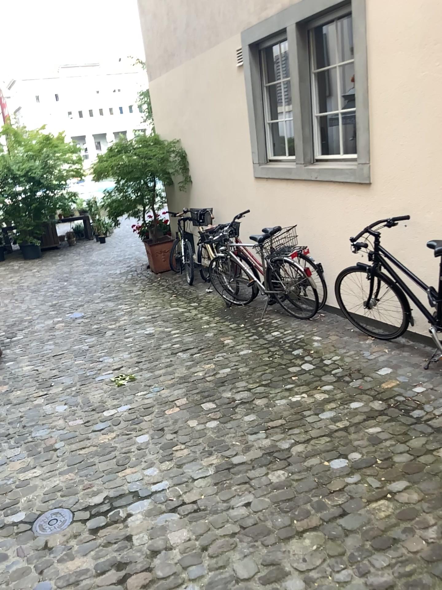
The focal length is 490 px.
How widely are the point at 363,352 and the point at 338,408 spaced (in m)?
0.94

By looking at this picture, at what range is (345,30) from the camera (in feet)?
13.3

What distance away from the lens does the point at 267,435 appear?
291 centimetres

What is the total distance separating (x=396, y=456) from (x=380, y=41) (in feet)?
9.43

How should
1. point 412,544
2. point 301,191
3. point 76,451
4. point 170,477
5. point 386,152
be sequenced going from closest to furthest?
point 412,544, point 170,477, point 76,451, point 386,152, point 301,191

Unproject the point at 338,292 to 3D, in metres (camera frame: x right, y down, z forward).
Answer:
(1.15, 0.04, 4.77)

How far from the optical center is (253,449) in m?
2.78

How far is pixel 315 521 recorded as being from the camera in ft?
7.05

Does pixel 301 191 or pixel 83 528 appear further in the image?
pixel 301 191

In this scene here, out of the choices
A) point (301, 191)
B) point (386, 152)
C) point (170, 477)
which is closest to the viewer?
point (170, 477)

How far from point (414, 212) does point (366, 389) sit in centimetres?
137

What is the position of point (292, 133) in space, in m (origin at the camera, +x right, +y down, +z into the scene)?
(0.73, -1.57, 4.95)

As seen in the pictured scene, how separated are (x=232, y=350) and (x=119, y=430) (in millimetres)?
1498

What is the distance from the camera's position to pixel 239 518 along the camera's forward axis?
2.23 m

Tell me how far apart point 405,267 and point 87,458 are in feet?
8.79

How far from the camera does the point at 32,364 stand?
4.70 metres

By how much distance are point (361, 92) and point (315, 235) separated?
146cm

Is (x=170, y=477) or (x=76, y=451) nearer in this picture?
(x=170, y=477)

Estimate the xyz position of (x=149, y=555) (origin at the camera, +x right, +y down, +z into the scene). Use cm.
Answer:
(-30, 114, 209)

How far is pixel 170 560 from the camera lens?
6.73ft

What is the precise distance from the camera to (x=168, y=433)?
3100mm

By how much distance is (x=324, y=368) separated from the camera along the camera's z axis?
149 inches
